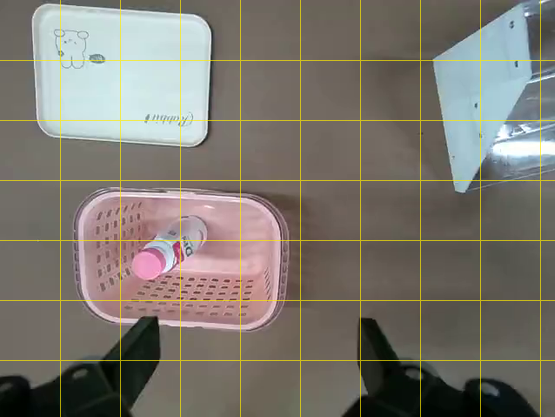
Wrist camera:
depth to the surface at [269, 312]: 47 cm.
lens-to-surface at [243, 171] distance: 62 cm.
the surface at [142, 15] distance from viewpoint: 58 cm.
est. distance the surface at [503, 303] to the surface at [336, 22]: 61 cm.
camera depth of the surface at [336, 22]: 58 cm.
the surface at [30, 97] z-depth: 61 cm.
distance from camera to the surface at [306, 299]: 66 cm.
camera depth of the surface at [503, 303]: 65 cm.
